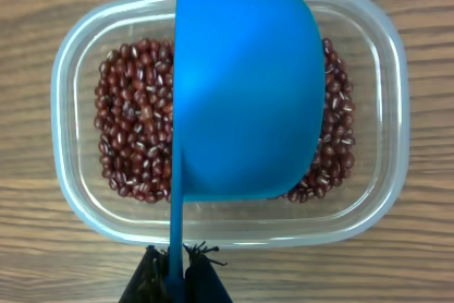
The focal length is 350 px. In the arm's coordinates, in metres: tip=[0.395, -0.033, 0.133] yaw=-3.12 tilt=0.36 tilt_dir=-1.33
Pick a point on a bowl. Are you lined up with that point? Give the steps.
Bowl: at (252, 231)
Where the gripper would land: (203, 177)
Error right in the image ≈ 0.026 m
Error up in the image ≈ -0.015 m
Image right, in the arm's axes = (cos(yaw), sin(yaw)) = (cos(-3.12), sin(-3.12)) = (-1.000, -0.022)
Image up, in the arm's axes = (-sin(yaw), cos(yaw)) = (0.022, -1.000)
Move = error right * image right + error up * image up = 0.026 * (-1.000, -0.022) + (-0.015) * (0.022, -1.000) = (-0.026, 0.014) m
Goal = tip + move = (0.395, -0.033) + (-0.026, 0.014) = (0.369, -0.019) m
Distance to move = sqrt((-0.026)^2 + 0.014^2) = 0.030 m
Lined up (within 0.02 m)? 0.030 >= 0.02, so no
